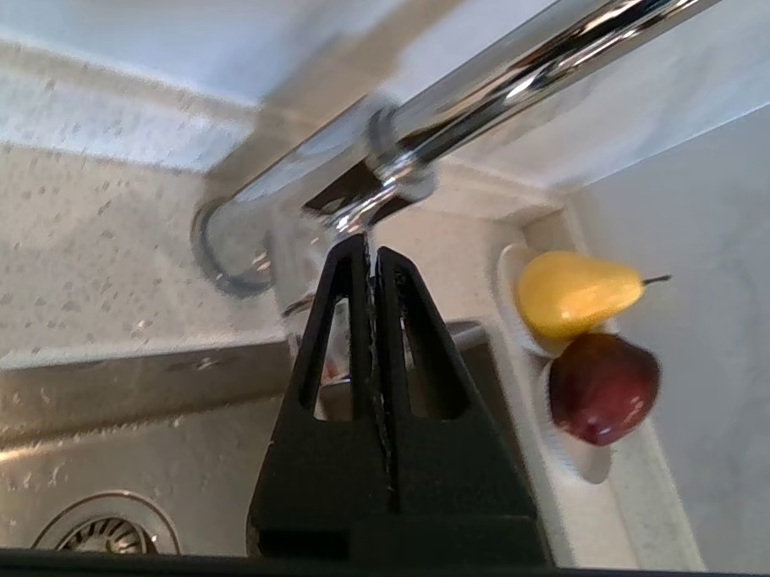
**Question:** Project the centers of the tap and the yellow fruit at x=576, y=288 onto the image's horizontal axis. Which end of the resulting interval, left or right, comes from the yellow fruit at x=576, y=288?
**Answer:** Right.

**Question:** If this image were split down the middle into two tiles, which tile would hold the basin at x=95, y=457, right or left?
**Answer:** Left.

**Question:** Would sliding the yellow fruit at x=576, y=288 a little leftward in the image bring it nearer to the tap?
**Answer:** Yes.

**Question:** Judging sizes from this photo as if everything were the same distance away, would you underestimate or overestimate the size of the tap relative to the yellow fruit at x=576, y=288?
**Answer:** Overestimate.

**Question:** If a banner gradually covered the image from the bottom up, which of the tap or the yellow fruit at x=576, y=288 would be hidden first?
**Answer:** The yellow fruit.

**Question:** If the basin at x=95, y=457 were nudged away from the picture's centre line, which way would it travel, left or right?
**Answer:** Left.

